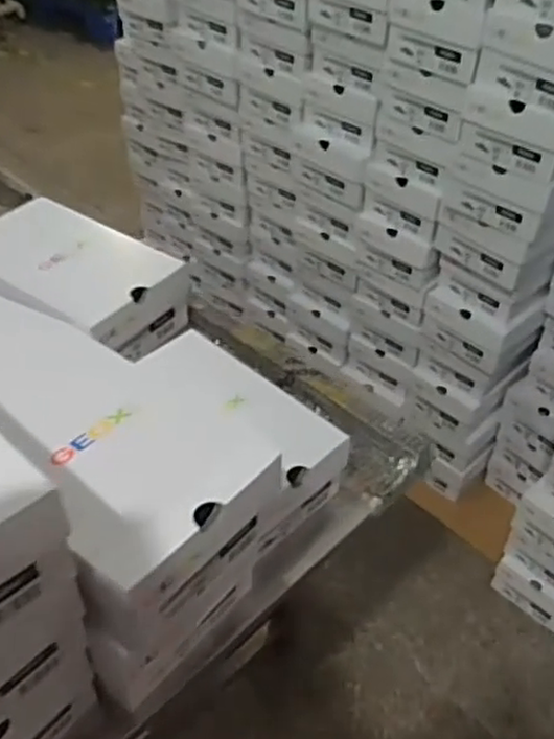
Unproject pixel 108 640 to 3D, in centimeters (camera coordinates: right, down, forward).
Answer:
(-14.1, 23.0, 58.9)

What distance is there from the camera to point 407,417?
1.69m

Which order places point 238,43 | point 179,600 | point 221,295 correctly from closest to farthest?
point 179,600 → point 238,43 → point 221,295

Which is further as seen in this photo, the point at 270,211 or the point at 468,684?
the point at 270,211

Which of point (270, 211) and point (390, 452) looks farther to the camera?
point (270, 211)

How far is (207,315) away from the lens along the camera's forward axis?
1060 mm

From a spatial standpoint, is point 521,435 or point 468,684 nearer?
point 468,684

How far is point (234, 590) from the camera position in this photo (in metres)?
0.71

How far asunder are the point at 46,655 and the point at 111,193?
2.49m

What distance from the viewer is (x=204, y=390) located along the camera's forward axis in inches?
32.32

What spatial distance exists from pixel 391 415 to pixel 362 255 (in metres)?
0.40

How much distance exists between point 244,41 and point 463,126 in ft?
1.84

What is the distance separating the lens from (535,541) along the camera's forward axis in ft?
4.64

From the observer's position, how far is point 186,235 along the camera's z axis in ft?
6.88

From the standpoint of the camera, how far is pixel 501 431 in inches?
65.10

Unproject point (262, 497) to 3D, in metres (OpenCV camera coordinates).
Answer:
(-0.012, 0.117, 0.638)

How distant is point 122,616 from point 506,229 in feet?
3.29

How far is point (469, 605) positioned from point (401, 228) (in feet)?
2.69

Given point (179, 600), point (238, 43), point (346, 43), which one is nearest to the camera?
point (179, 600)

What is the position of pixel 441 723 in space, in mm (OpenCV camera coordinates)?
(325, 701, 1333)

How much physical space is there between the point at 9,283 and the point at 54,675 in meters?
0.56

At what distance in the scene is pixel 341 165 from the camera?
1.52m

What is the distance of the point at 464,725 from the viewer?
1329 millimetres
